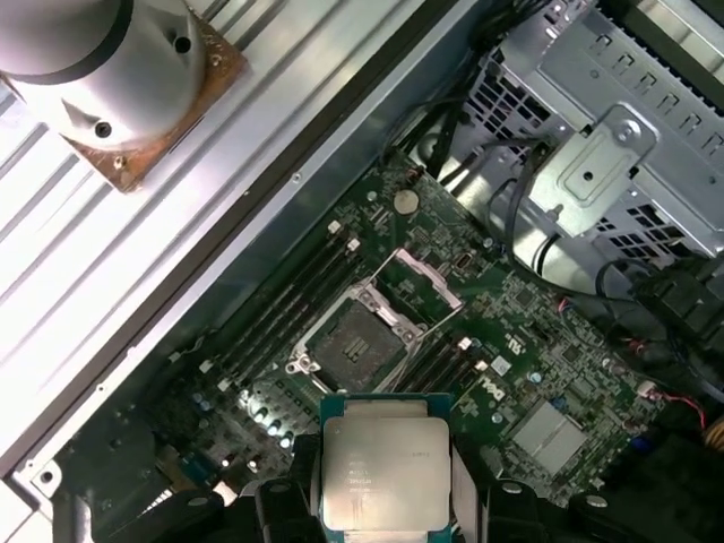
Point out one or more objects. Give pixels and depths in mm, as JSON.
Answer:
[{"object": "cpu", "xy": [386, 475], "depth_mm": 149}, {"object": "drive cage", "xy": [610, 170], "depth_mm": 281}, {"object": "socket", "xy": [360, 339], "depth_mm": 359}, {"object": "motherboard", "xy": [533, 375], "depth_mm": 351}]

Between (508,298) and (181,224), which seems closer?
(508,298)

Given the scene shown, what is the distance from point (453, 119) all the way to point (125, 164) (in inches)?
10.97

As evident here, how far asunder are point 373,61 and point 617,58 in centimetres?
17.4

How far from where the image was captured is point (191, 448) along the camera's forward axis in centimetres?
35.9

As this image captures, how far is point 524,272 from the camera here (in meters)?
0.352

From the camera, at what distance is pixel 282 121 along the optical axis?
389 millimetres

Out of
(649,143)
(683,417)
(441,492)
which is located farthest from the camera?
(683,417)

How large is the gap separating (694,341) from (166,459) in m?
0.380

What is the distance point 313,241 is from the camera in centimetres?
36.0

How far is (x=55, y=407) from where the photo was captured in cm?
21.2

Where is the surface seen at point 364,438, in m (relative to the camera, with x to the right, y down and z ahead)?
(0.002, 0.054, 0.150)

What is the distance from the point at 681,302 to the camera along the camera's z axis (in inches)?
11.19

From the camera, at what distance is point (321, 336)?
35.9 cm

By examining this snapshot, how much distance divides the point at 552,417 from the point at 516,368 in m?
0.046

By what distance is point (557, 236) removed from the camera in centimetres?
36.6

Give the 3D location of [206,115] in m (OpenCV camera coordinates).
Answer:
(-0.133, -0.139, 0.388)

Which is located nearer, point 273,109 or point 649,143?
point 649,143
